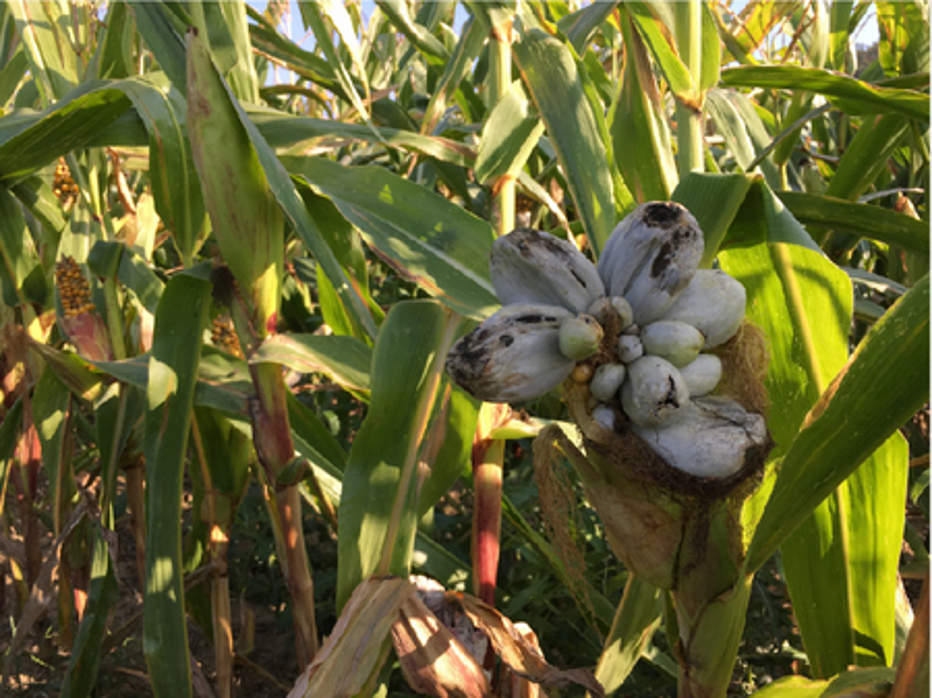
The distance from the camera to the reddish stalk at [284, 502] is 73 cm.
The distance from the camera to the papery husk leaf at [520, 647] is 65 cm.
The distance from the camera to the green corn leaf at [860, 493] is 61 cm.
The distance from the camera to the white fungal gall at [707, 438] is 45 cm.
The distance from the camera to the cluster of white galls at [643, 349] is 46 cm.
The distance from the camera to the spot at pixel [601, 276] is 49 cm.
